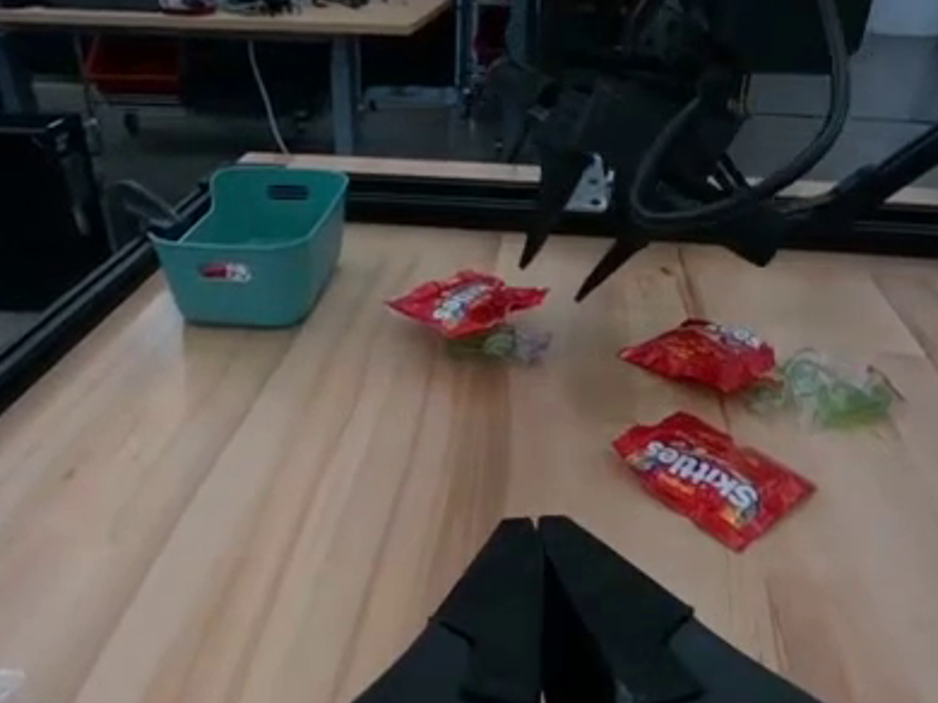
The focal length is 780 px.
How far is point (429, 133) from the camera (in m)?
3.65
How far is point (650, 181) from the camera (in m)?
0.38
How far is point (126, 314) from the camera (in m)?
0.51
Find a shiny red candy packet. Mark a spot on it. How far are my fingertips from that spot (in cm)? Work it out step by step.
Where the fingertips would meet: at (524, 555), depth ≈ 11.0 cm
Shiny red candy packet: at (717, 482), depth ≈ 36.0 cm
Ahead = object depth - fingertip depth = 36.0 - 11.0 = 25.0 cm
Right of the fingertips ≈ 11.3 cm
Down from the fingertips ≈ 1.1 cm
Total distance = √(ahead² + right² + down²) = √(25.0² + 11.3² + 1.1²) = 27.5 cm
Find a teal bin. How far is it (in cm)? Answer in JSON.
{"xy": [251, 258], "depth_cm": 46.3}
